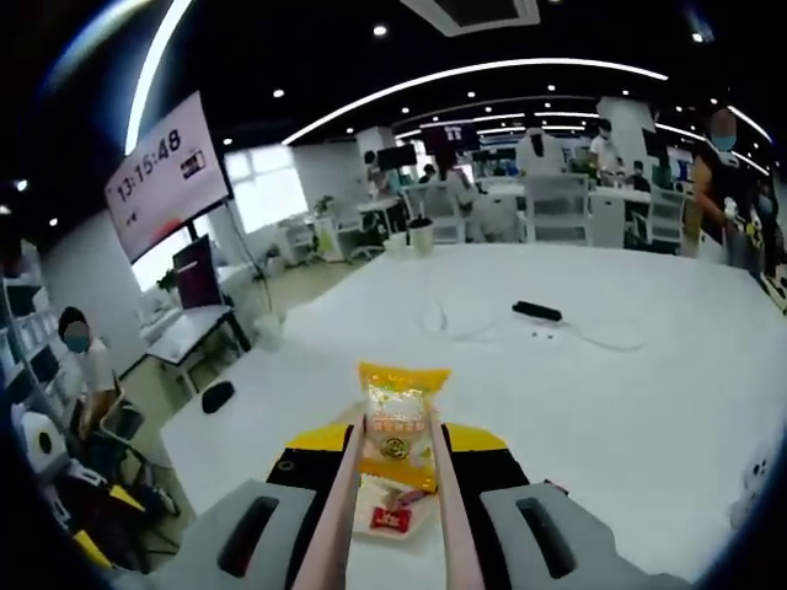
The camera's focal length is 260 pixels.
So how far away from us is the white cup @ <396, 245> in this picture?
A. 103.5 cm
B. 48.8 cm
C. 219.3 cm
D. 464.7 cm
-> A
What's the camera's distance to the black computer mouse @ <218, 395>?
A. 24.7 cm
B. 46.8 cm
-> B
